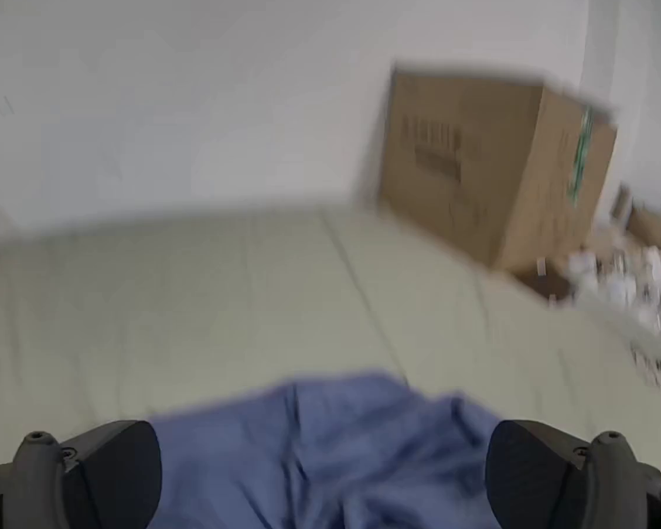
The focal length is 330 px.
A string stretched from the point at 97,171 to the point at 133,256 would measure 338 mm.
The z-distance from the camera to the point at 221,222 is 944 mm.
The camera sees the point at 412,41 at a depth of 1026 mm.
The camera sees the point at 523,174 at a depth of 682 mm.
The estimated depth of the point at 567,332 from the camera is 610 mm.
